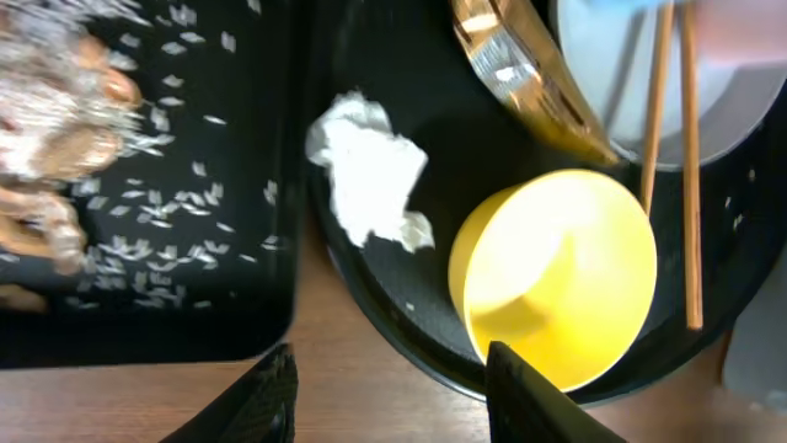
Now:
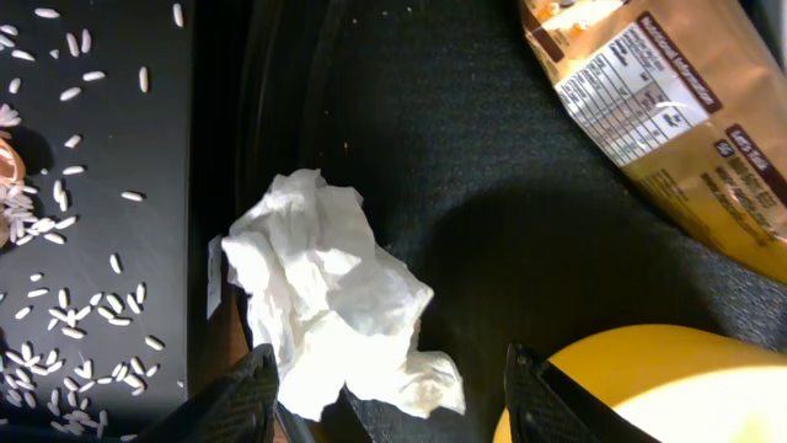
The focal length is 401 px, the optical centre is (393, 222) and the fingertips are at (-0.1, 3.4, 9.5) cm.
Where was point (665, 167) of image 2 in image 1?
[521, 96]
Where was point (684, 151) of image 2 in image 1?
[527, 87]
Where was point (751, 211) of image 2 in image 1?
[556, 114]
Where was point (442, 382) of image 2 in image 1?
[420, 228]
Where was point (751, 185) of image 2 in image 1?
[556, 102]
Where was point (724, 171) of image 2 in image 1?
[545, 95]
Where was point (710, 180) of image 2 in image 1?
[539, 100]
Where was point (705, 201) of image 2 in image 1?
[538, 111]
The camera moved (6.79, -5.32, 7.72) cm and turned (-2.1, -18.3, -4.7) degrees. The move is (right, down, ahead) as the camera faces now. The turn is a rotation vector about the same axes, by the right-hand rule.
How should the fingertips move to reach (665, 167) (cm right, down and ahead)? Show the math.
In image 1: (521, 96)
Lens distortion: small
Corrected for the turn = (521, 96) rotated by (2.1, 18.3, 4.7) degrees = (701, 74)
Shift in y = 74 − 167 = -93 px
Pixels from centre = 74 − 222 = -148 px
Depth = (focal length × move down − pixels from centre × move ahead) ÷ shift = (401 × (-5.32) − (-148) × 7.72) ÷ (-93) = (-2133.32 − (-1142.56)) ÷ (-93) = -990.76 ÷ (-93) = 10.7 cm
Right of the camera = (x − centre x) × depth ÷ focal length = (665 − 393) × 10.7 ÷ 401 = 7.3 cm
Down from the camera = (y − centre y) × depth ÷ focal length = (167 − 222) × 10.7 ÷ 401 = -1.5 cm
Offset = (right, down, depth) − fingertips = (7.3, -1.5, 10.7) − (-0.1, 3.4, 9.5) = (7.4, -4.9, 1.2) cm
Is that point where the fingertips would close? no
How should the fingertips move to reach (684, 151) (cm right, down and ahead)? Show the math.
In image 1: (527, 87)
Lens distortion: small
Corrected for the turn = (527, 87) rotated by (2.1, 18.3, 4.7) degrees = (711, 62)
Shift in y = 62 − 151 = -89 px
Pixels from centre = 62 − 222 = -160 px
Depth = (focal length × move down − pixels from centre × move ahead) ÷ shift = (401 × (-5.32) − (-160) × 7.72) ÷ (-89) = (-2133.32 − (-1235.2)) ÷ (-89) = -898.12 ÷ (-89) = 10.1 cm
Right of the camera = (x − centre x) × depth ÷ focal length = (684 − 393) × 10.1 ÷ 401 = 7.3 cm
Down from the camera = (y − centre y) × depth ÷ focal length = (151 − 222) × 10.1 ÷ 401 = -1.8 cm
Offset = (right, down, depth) − fingertips = (7.3, -1.8, 10.1) − (-0.1, 3.4, 9.5) = (7.4, -5.2, 0.6) cm
Is that point where the fingertips would close? no
